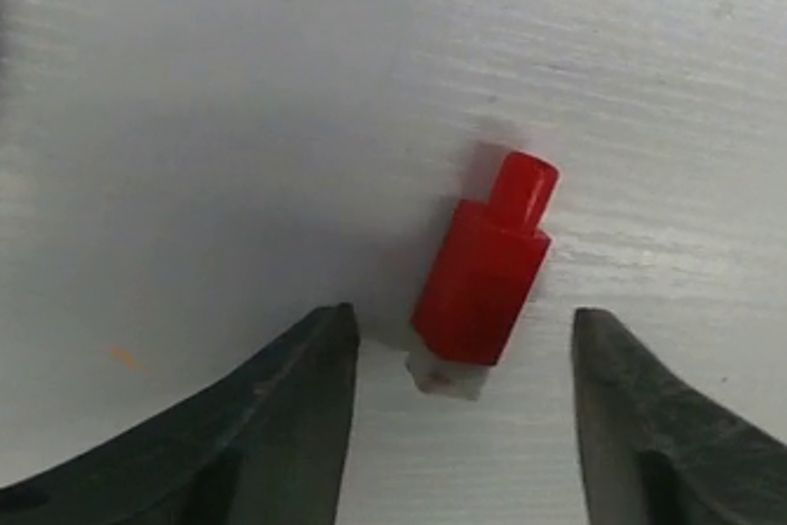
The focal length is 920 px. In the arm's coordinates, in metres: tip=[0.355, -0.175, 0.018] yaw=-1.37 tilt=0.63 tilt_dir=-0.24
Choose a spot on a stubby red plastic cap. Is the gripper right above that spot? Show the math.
Stubby red plastic cap: pixel (493, 251)
Going straight down, the gripper lands at: (460, 324)
Error right in the picture ~ 0.005 m
Error up in the picture ~ 0.014 m
Picture right, in the arm's axes = (cos(yaw), sin(yaw)) = (cos(-1.37), sin(-1.37)) = (0.199, -0.980)
Picture up, in the arm's axes = (-sin(yaw), cos(yaw)) = (0.980, 0.199)
Move = error right * picture right + error up * picture up = 0.005 * (0.199, -0.980) + 0.014 * (0.980, 0.199) = (0.015, -0.002) m
New position = tip + move = (0.355, -0.175) + (0.015, -0.002) = (0.370, -0.177) m
Length of the move = sqrt(0.015**2 + (-0.002)**2) = 0.015 m
Lined up (within 0.02 m)? 0.015 < 0.02, so yes
